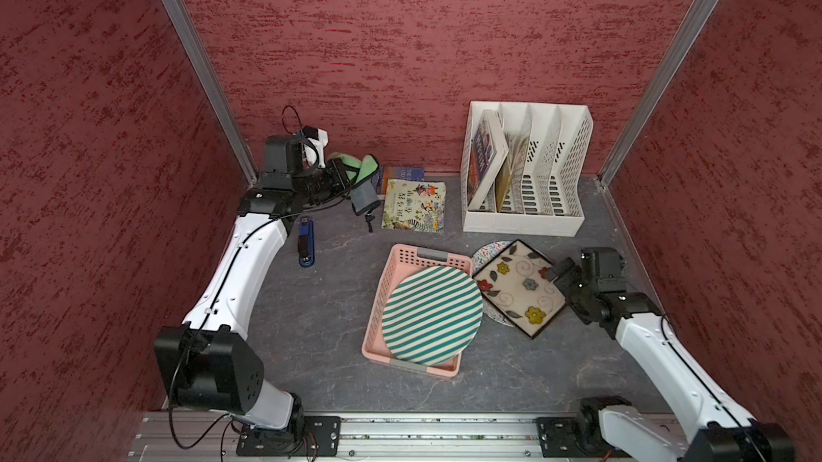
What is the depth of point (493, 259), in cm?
100.1
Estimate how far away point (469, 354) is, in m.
0.866
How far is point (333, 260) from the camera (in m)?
1.027
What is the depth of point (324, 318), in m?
0.921
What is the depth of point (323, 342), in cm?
88.0
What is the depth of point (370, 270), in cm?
100.8
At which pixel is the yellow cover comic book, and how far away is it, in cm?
(511, 171), 92.0 cm
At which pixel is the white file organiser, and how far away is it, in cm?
(524, 168), 105.3 cm
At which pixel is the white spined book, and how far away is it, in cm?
(490, 151), 95.5 cm
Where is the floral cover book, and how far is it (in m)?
(410, 205), 1.129 m
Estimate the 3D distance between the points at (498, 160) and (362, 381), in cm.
63.2
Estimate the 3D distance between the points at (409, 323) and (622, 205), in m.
0.810
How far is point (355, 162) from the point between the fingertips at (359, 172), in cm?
2.2
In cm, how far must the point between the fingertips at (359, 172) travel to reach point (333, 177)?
10.2
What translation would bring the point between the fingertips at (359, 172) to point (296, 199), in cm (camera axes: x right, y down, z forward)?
-7.3, 6.3, -20.1
